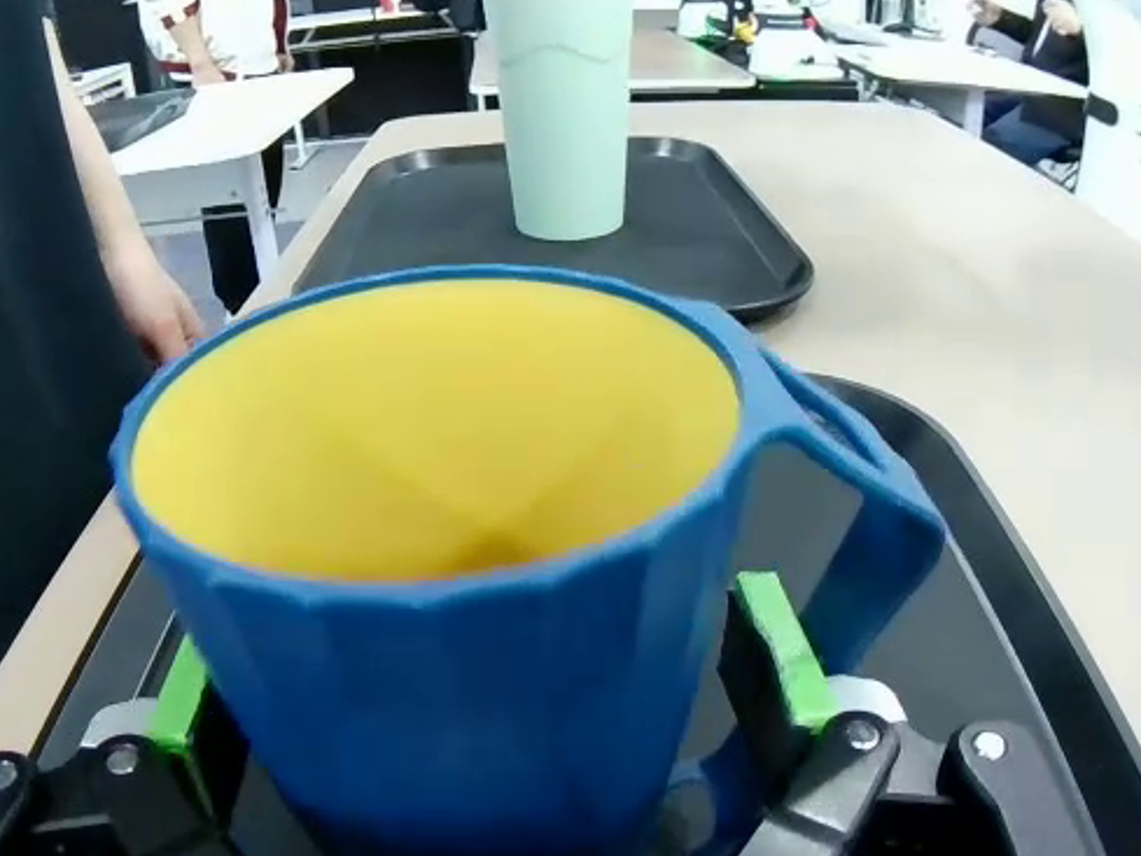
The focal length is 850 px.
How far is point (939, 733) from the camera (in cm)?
16.8
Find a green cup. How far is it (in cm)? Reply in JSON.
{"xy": [556, 12], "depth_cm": 41.7}
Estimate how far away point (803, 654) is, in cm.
11.0
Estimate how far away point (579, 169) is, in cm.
46.6
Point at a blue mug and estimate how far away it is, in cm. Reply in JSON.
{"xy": [411, 654], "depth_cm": 7.2}
